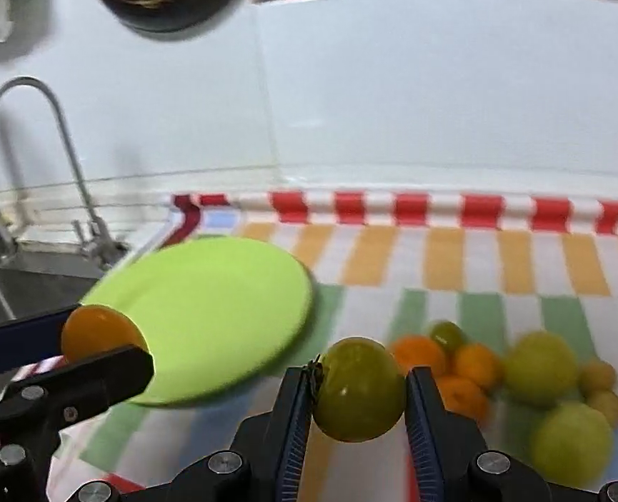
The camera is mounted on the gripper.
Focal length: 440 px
Give me the range from the camera to the surface at (111, 457). (Unit: centimeters) Reply in plain English.

The surface at (111, 457) lies at roughly 26.0 cm from the camera.

Next: the surface at (126, 204) or the surface at (379, 137), which is closer to the camera? Reply in plain English.

In the depth comparison of the surface at (126, 204) and the surface at (379, 137), the closer one is the surface at (379, 137).

depth of the surface at (303, 79)
(Unit: centimeters) Reply in plain English.

Along the camera's viewing axis, the surface at (303, 79) is 43.5 cm out.

Checking: how far is the surface at (503, 16) from my camera right now in centimeters? Reply in plain English.

The camera sees the surface at (503, 16) at a depth of 33.9 cm.

Say how far the surface at (111, 457) is from the surface at (503, 16). (Unit: centimeters) Reply in plain English.

The distance from the surface at (111, 457) to the surface at (503, 16) is 48.5 cm.

distance from camera to the surface at (414, 301) in centimeters? Reply in plain English.

The distance from the camera to the surface at (414, 301) is 35.7 cm.

